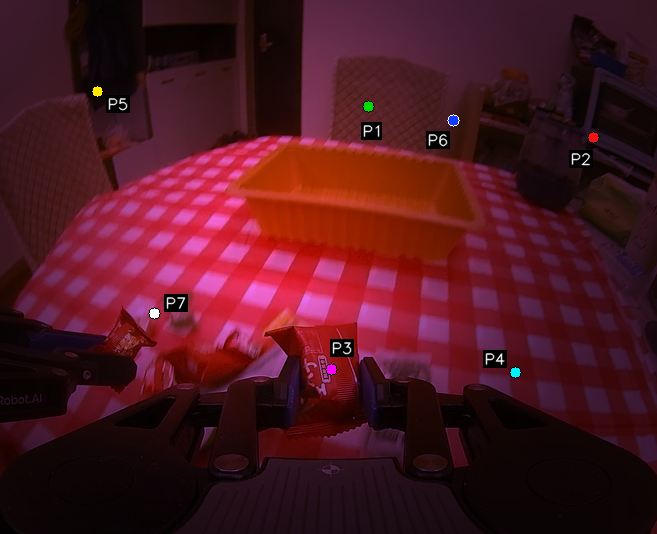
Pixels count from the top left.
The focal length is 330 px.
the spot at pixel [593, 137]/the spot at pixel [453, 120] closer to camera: spot at pixel [593, 137]
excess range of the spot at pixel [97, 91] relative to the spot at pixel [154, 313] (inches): 52
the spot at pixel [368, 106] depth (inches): 47
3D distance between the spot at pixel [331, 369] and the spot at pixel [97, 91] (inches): 97
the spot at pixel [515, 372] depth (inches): 10
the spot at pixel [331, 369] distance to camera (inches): 5
